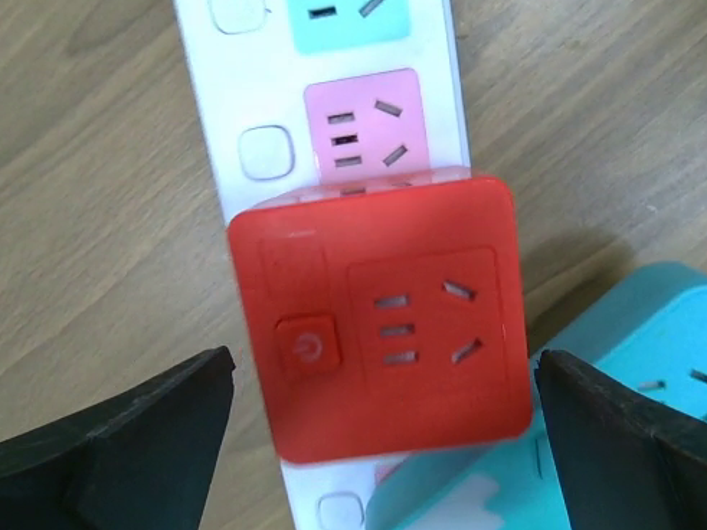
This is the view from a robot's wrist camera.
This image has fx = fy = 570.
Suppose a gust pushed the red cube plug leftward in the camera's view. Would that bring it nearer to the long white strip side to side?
Yes
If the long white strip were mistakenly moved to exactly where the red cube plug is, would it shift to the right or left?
Right
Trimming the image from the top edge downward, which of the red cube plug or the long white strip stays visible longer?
The red cube plug
